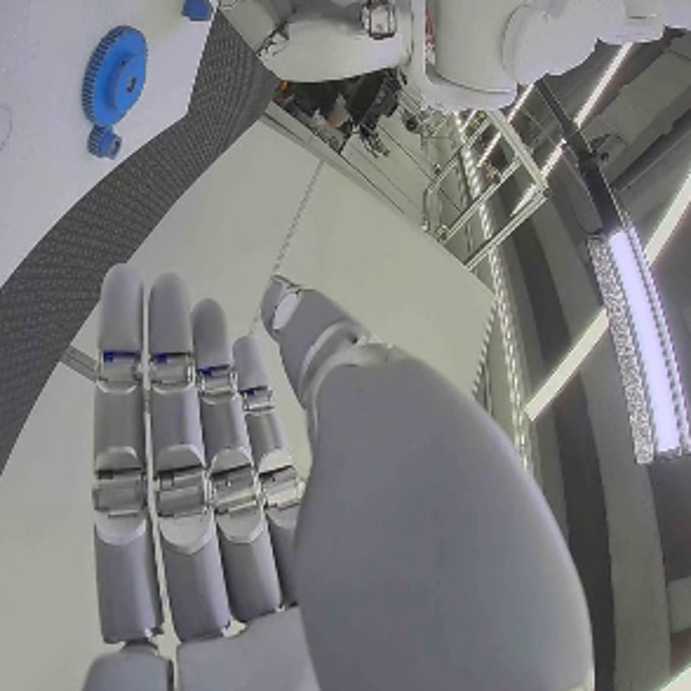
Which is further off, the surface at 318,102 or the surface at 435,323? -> The surface at 318,102 is deeper.
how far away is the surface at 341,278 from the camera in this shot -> The depth is 134 cm.
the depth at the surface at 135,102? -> It's roughly 19 cm from the lens.
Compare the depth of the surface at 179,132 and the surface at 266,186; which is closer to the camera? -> Closer: the surface at 179,132
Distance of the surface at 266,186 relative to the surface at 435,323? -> ~84 cm
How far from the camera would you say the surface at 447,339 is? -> It's 133 cm away.
